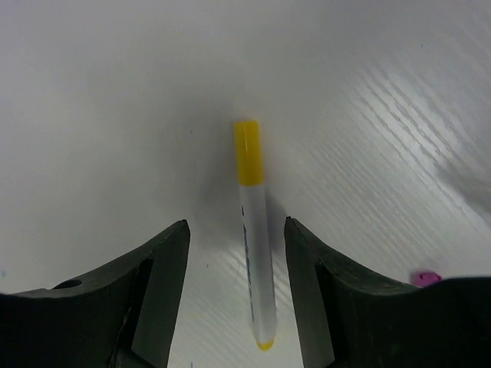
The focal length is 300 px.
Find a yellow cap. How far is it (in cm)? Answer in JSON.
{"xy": [248, 153], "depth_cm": 14.6}
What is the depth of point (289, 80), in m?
0.142
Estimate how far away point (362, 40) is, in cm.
13.3
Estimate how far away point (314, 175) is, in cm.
14.9
